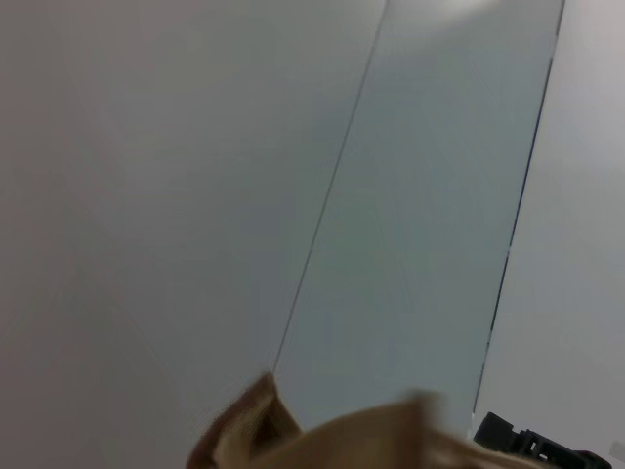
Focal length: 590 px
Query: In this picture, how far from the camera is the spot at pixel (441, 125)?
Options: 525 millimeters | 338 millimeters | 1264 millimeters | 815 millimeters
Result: 815 millimeters
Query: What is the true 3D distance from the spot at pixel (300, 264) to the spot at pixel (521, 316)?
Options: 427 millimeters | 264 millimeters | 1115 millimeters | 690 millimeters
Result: 427 millimeters
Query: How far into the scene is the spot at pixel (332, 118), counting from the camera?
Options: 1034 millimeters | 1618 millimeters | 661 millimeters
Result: 661 millimeters
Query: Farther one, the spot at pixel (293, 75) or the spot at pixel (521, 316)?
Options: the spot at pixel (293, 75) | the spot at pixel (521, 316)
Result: the spot at pixel (521, 316)
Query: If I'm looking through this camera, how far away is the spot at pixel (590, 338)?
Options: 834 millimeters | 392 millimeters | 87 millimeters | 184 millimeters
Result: 834 millimeters
